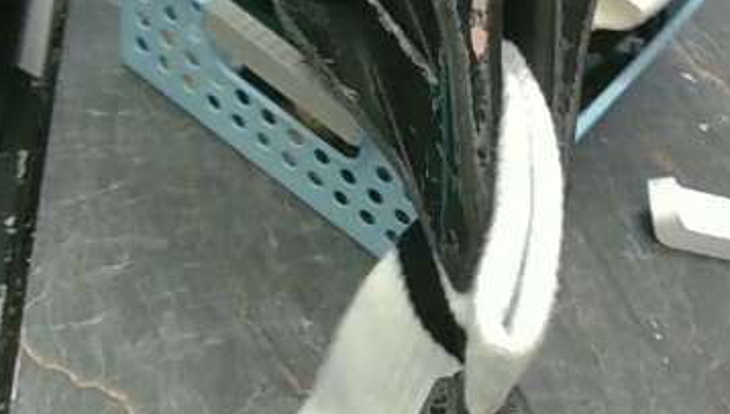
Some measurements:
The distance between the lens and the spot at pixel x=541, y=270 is 4.9 in.
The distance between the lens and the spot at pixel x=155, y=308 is 14.6 in.
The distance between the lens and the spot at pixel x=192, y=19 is 15.4 in.
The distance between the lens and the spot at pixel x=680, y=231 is 18.2 in.
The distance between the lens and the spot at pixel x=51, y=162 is 15.9 in.
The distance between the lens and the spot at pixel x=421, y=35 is 6.3 in.
